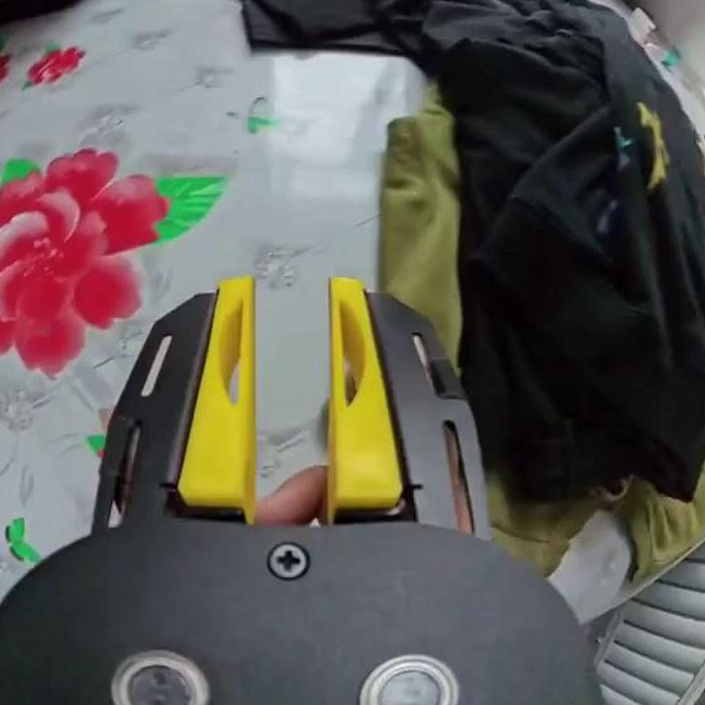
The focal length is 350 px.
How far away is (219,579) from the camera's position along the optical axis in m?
0.046

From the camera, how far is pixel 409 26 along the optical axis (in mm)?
311

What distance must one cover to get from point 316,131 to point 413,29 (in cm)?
22.6

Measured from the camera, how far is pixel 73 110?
0.214 m

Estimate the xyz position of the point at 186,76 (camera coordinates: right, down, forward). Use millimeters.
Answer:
(-155, -272, 249)

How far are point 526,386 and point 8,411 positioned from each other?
39.0 cm

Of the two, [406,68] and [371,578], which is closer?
[371,578]

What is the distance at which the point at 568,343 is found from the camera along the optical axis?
237 mm

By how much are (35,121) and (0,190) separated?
0.290 ft

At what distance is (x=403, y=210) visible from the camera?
267 millimetres

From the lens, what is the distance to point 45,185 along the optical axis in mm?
202

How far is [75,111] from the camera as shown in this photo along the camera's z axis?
0.215m

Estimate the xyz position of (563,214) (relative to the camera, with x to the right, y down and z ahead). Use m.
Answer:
(0.163, -0.094, 0.230)

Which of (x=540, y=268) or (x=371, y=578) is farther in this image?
(x=540, y=268)

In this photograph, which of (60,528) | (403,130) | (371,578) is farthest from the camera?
(403,130)

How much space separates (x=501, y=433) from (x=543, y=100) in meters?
0.287

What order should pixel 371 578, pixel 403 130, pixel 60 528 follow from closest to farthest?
pixel 371 578 → pixel 60 528 → pixel 403 130

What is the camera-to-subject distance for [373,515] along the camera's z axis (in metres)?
0.067

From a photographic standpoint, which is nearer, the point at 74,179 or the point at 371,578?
the point at 371,578

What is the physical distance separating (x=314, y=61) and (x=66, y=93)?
27.6 cm

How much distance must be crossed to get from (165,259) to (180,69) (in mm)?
222

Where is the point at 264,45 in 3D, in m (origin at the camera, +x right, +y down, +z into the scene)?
(-0.081, -0.330, 0.277)

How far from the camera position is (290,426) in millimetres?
237
